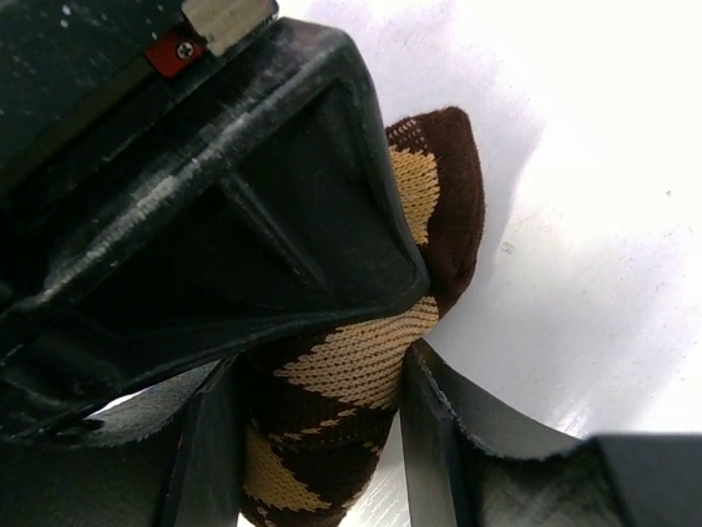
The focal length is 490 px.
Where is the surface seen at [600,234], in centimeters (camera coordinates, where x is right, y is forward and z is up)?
(7.0, 13.8, 0.8)

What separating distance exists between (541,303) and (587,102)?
0.059 m

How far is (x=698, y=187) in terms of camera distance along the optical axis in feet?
0.430

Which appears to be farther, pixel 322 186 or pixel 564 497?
pixel 322 186

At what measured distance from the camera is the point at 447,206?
11.9 centimetres

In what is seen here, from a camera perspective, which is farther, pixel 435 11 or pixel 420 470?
pixel 435 11

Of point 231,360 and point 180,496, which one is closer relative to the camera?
point 180,496

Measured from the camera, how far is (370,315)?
0.110 meters

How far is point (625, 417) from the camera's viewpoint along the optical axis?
13.3 centimetres

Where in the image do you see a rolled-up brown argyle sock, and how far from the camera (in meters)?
(339, 364), 0.109 meters

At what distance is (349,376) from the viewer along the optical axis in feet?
0.363

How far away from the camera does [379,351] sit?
113 millimetres

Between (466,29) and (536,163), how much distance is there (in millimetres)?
47

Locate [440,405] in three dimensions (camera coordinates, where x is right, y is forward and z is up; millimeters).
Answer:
(16, 86, -25)

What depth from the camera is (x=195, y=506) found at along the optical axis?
3.28 inches

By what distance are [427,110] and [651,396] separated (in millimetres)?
105

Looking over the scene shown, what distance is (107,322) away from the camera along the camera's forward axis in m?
0.075

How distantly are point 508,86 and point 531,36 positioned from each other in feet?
0.052
